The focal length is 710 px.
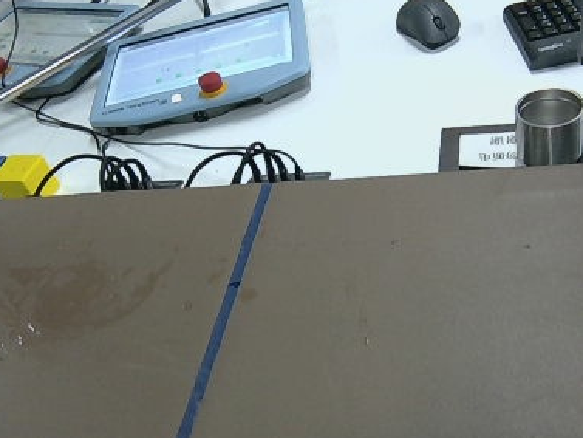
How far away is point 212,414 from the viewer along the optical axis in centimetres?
48.1

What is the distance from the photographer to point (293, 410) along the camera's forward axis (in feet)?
1.532

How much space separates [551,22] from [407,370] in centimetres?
57.4

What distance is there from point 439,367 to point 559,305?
9.2cm

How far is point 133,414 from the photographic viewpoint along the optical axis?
1.635 ft

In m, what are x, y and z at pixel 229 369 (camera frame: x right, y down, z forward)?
(-0.043, 0.106, 0.506)

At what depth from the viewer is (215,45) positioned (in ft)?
3.310

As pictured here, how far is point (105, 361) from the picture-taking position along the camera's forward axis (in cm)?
54.0

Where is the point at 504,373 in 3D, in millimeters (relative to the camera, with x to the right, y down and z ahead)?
(136, 98, 446)

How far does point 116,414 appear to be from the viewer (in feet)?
1.646

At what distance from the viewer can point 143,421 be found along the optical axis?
492 mm

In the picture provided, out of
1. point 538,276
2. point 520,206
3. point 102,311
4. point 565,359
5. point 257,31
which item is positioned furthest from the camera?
point 257,31

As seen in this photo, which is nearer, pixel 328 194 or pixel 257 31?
pixel 328 194

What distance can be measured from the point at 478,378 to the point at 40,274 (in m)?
0.385

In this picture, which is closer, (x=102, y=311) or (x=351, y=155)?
(x=102, y=311)

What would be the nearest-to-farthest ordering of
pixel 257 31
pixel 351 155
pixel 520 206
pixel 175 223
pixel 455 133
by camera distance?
pixel 520 206, pixel 175 223, pixel 455 133, pixel 351 155, pixel 257 31

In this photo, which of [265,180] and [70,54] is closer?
[265,180]

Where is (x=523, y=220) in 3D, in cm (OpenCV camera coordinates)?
(17.6, 0.1, 53.3)

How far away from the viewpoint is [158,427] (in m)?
0.485

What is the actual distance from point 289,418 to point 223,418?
0.046 metres

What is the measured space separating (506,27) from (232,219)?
505 millimetres

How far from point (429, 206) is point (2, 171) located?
53.3 centimetres

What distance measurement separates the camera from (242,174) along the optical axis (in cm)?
72.1
